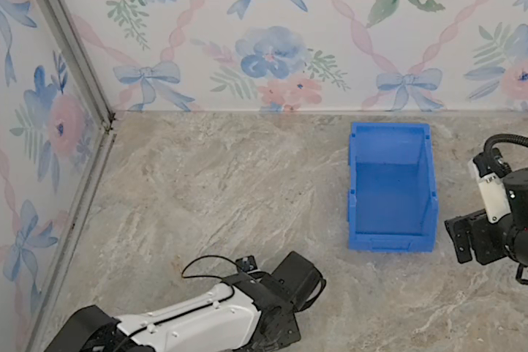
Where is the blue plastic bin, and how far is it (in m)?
(382, 156), 1.109 m
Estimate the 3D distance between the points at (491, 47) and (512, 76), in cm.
10.1
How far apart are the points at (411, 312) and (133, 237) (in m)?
0.533
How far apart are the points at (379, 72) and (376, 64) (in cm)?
1.7
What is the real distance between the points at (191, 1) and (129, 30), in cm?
15.3
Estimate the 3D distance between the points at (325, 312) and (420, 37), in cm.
57.6
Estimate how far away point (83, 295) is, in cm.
95.4
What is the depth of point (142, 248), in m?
1.019
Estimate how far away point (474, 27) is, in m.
1.093
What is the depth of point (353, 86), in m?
1.213
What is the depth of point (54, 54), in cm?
106.7
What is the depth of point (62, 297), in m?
0.957
